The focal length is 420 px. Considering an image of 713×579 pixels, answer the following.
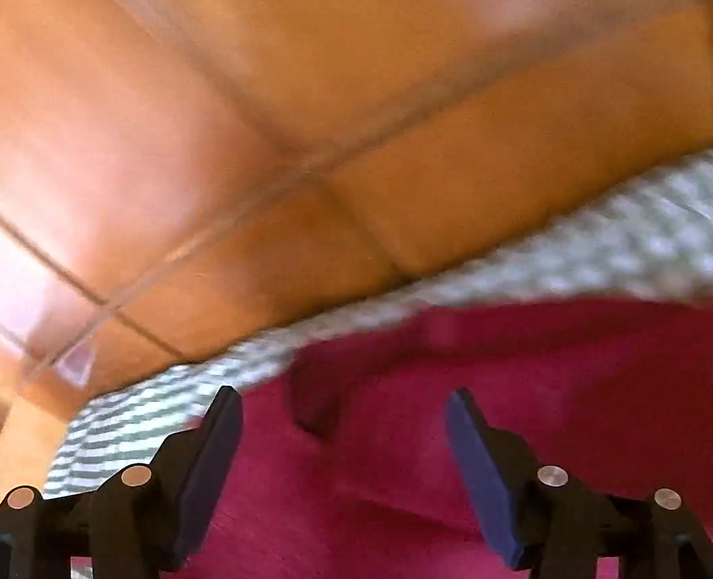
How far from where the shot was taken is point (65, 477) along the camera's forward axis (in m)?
0.612

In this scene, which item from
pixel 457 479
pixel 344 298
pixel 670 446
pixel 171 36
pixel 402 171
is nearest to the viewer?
pixel 670 446

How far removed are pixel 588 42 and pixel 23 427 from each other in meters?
2.329

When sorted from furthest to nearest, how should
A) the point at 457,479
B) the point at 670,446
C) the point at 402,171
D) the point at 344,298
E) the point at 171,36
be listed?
1. the point at 344,298
2. the point at 402,171
3. the point at 171,36
4. the point at 457,479
5. the point at 670,446

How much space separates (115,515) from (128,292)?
0.539 m

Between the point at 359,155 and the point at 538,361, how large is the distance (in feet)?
0.738

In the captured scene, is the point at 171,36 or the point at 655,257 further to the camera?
the point at 171,36

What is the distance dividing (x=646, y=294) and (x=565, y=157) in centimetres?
15.2

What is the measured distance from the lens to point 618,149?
0.310 m

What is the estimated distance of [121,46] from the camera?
0.888ft

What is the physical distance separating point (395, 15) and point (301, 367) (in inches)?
11.67

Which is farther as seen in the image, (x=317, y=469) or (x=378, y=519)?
(x=317, y=469)

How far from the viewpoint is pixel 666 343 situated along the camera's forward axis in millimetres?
189

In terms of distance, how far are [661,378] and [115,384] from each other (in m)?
0.897

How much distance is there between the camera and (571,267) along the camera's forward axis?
285 mm

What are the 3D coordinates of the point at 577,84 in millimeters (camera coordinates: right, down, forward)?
(178, -165, 274)

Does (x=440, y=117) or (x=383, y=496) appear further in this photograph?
(x=440, y=117)

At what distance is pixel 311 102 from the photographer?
31.6cm

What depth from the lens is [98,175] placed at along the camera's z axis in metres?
0.377

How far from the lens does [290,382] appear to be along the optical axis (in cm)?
35.8

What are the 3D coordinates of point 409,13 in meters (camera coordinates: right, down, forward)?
(0.040, -0.198, 0.253)

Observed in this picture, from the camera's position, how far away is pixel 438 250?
42.4cm

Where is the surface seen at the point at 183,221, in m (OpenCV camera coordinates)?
(-0.186, -0.074, 0.422)
